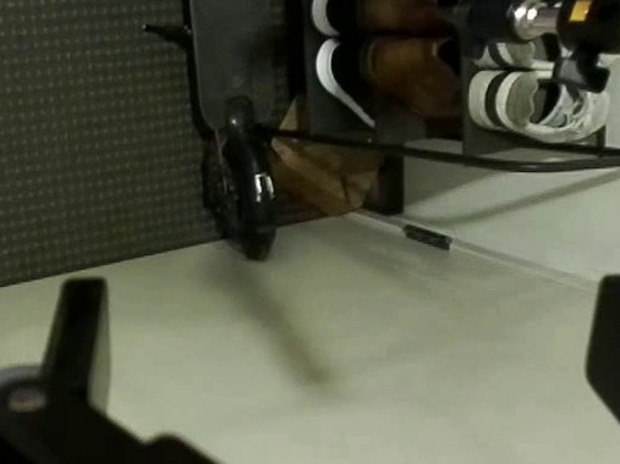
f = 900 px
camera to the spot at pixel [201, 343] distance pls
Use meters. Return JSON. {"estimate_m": 1.401}
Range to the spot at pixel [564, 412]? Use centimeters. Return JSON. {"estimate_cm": 117.6}
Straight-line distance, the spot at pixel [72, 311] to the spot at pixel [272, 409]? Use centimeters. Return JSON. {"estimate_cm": 107.1}
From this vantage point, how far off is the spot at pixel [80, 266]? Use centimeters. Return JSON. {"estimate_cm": 176.7}
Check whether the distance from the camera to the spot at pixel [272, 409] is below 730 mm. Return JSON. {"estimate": false}
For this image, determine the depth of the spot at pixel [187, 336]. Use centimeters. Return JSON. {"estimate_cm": 142.3}
